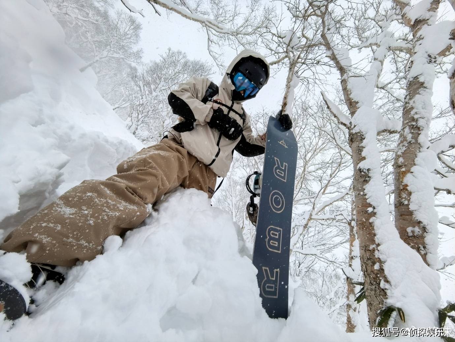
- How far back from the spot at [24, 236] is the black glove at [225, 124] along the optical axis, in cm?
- 59 cm
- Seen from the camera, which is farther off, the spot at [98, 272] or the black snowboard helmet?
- The black snowboard helmet
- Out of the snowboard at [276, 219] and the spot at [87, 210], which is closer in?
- The spot at [87, 210]
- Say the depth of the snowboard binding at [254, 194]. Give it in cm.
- 169 cm
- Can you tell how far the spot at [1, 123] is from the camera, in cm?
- 126 cm
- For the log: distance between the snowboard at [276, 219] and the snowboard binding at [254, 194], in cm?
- 37 cm
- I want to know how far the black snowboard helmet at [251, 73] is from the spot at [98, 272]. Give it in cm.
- 138 cm
